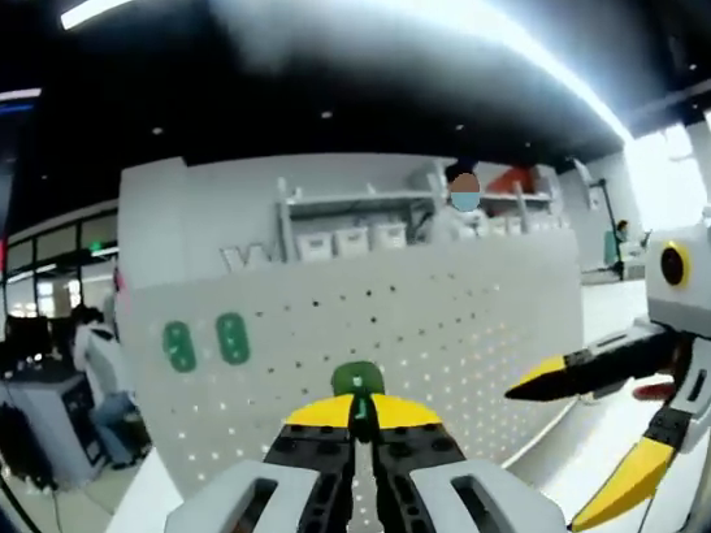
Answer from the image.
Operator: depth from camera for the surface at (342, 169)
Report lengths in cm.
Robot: Around 297.4 centimetres.
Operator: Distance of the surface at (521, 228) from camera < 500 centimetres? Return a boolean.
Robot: True
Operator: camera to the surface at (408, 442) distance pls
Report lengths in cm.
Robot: Around 6.6 centimetres.
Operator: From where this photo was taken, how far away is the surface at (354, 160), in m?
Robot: Around 3.036 metres.
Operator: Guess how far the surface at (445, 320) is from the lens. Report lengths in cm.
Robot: Around 28.9 centimetres.
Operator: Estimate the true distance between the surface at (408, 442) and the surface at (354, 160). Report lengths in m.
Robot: Around 3.232 metres.
